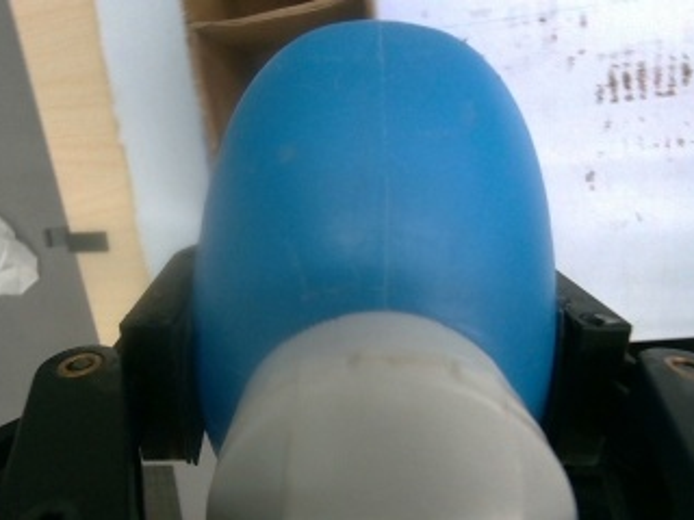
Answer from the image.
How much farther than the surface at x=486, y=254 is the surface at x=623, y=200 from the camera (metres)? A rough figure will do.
0.36 meters

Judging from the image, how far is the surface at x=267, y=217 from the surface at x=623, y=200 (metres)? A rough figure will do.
0.44 meters

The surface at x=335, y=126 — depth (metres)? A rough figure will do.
0.07 meters

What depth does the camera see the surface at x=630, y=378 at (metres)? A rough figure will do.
0.08 meters

